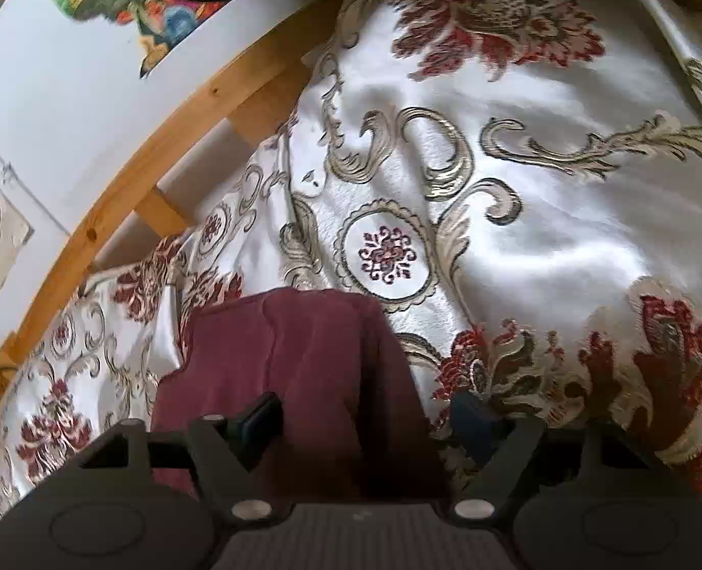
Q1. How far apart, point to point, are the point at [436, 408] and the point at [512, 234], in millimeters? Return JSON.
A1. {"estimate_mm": 80}

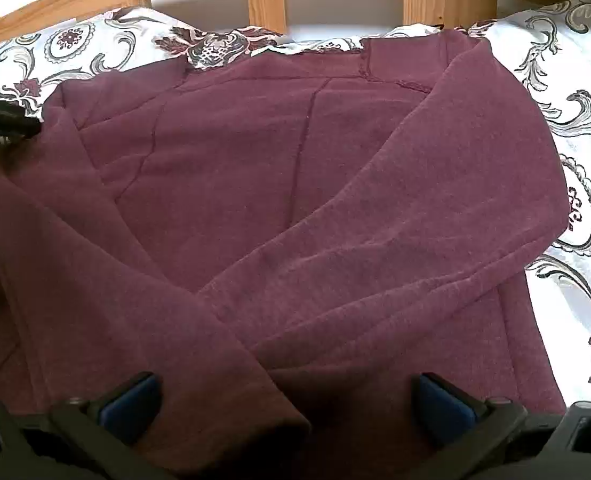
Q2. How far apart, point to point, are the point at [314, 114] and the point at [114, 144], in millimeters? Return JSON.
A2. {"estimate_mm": 163}

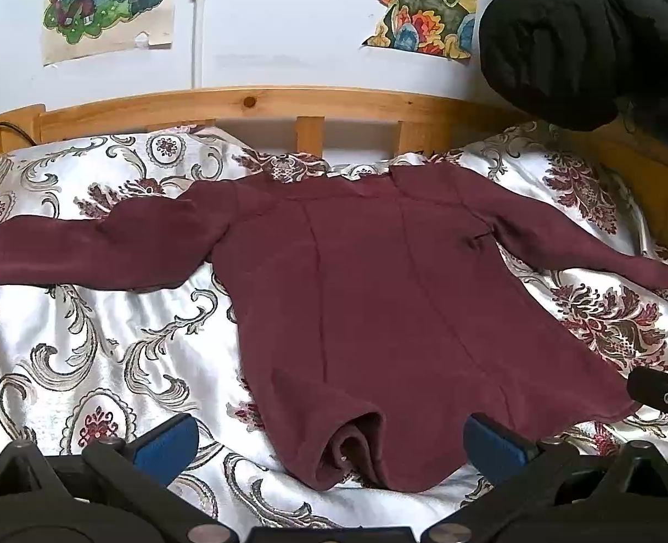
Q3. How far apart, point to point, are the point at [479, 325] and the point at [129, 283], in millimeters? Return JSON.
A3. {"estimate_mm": 361}

